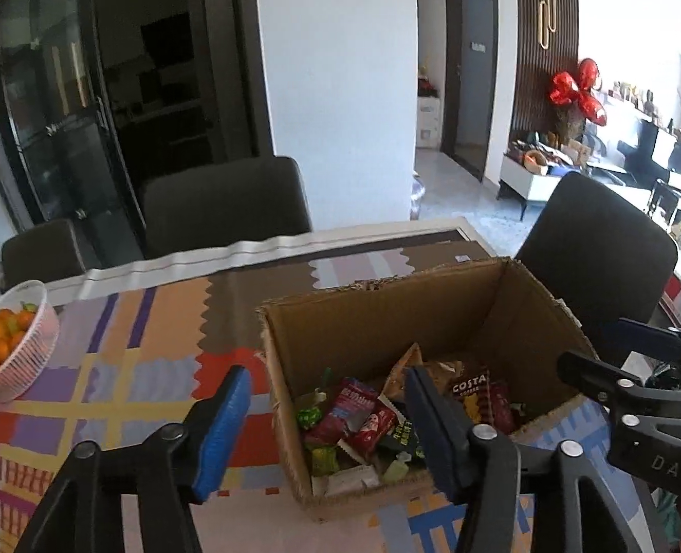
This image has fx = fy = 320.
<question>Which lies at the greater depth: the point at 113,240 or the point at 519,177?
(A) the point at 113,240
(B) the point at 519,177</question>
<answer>B</answer>
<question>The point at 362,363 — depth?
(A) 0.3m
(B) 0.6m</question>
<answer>A</answer>
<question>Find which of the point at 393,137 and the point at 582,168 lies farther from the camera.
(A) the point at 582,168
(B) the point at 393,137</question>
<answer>A</answer>
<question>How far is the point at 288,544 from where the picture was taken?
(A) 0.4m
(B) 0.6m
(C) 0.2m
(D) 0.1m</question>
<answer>C</answer>
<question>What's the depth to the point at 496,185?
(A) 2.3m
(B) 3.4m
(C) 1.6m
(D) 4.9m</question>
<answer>A</answer>
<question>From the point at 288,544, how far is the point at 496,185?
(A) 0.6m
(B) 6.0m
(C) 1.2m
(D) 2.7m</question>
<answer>D</answer>
